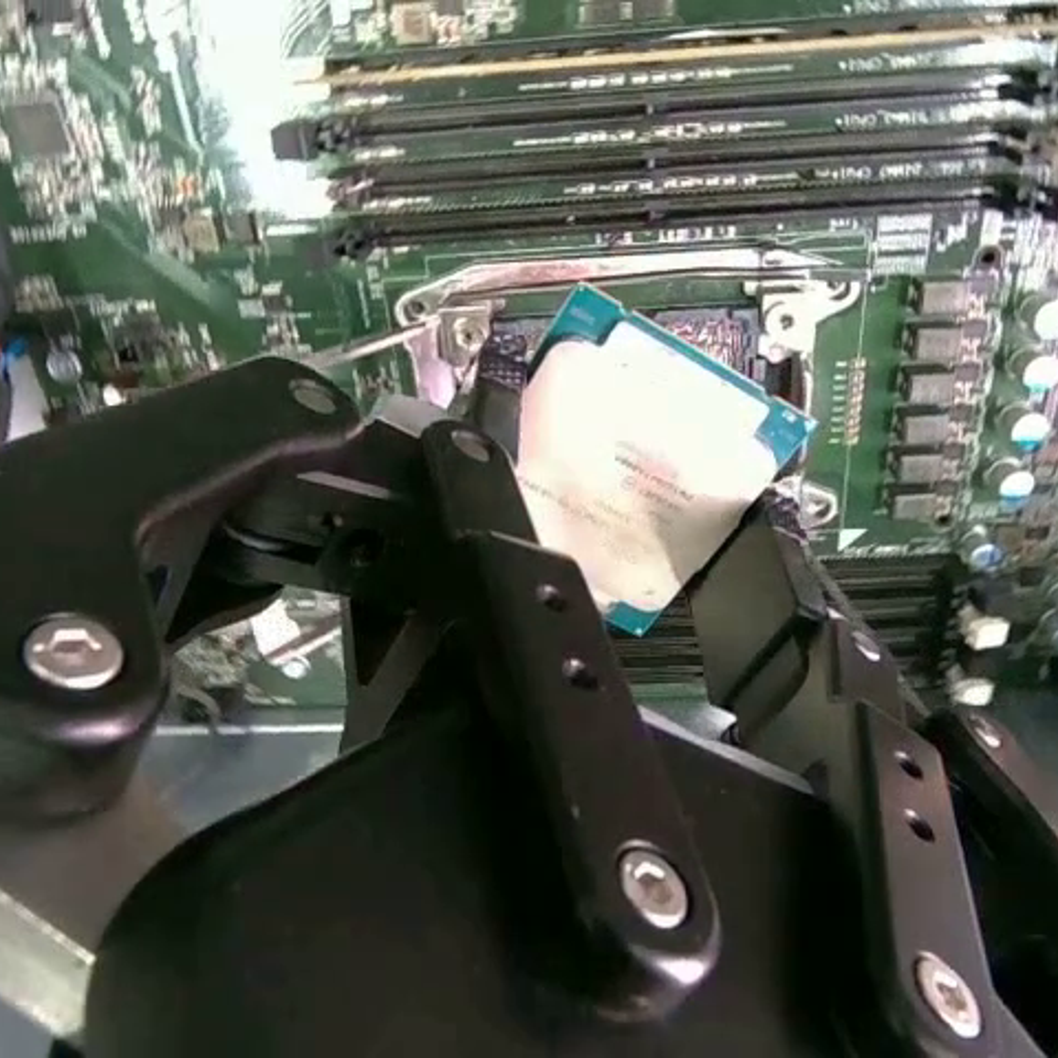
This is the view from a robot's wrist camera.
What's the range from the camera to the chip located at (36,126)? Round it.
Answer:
The depth is 18 centimetres.
